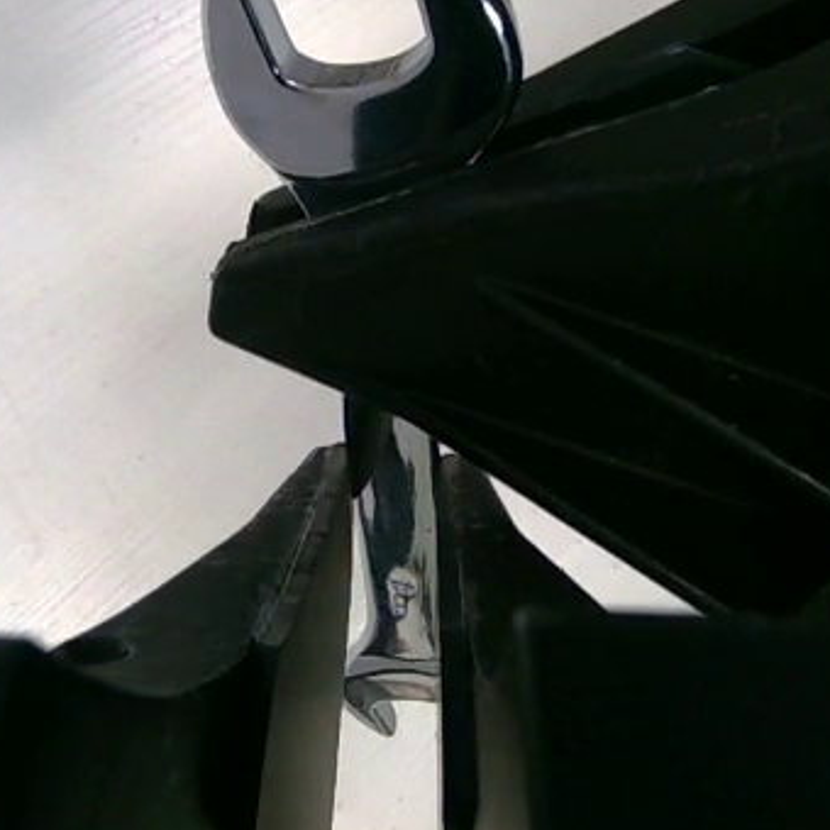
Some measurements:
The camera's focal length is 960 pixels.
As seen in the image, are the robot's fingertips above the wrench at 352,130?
nope

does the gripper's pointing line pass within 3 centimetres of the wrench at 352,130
nope

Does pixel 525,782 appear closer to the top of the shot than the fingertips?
nope

